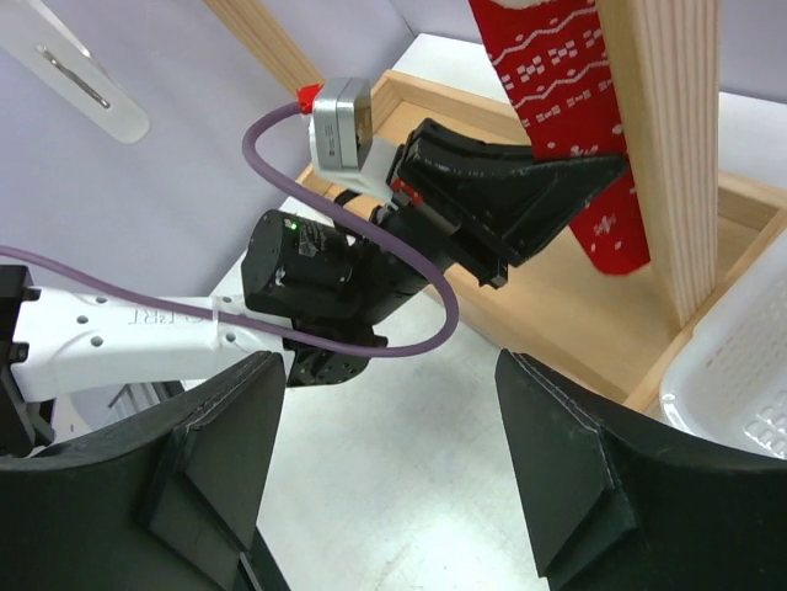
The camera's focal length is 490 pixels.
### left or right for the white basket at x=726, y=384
right

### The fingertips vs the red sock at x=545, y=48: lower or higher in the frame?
lower

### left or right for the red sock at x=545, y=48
right

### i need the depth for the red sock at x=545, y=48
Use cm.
approximately 23 centimetres

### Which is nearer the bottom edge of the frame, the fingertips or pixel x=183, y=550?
pixel x=183, y=550

